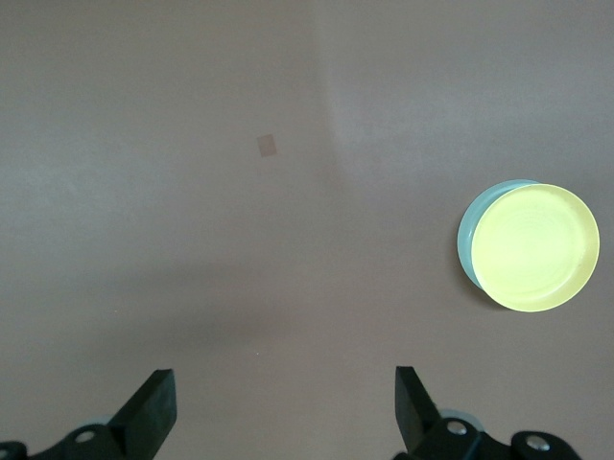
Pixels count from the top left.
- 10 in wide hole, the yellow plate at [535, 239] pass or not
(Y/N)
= Y
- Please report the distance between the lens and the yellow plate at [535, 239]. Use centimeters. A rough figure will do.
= 53
